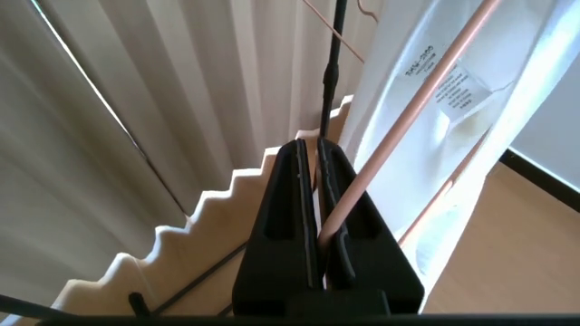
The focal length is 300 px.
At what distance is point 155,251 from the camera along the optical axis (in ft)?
4.131

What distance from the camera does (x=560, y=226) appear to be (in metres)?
1.257

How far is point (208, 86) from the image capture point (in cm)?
88.7

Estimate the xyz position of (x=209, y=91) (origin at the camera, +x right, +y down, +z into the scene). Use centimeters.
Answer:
(-23.5, -22.3, 90.0)

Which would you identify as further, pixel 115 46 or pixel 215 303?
pixel 215 303

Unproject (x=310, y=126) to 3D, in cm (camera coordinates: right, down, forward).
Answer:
(12.0, -18.7, 147.7)

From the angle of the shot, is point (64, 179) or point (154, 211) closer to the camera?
point (64, 179)

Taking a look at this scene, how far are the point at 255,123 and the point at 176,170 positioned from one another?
34.6 centimetres

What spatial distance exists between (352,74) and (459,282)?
3.284 ft

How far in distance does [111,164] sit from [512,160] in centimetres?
171.1

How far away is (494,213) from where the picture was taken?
4.282 ft

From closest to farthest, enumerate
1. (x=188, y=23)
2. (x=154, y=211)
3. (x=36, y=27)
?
(x=36, y=27), (x=188, y=23), (x=154, y=211)

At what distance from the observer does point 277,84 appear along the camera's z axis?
109.3 centimetres

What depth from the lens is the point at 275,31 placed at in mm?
909

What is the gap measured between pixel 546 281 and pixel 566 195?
1.404 feet

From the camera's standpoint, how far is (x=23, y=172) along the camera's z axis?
69.9cm

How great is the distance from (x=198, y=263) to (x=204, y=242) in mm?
91

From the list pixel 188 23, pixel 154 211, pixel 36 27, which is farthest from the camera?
pixel 154 211

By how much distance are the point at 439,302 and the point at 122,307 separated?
121.7cm

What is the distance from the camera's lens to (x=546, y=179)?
132.6 cm

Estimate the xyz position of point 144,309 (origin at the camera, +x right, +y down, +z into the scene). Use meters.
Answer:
(-0.540, 0.556, 1.109)

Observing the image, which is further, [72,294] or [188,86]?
[72,294]

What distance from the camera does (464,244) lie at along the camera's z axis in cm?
122.7
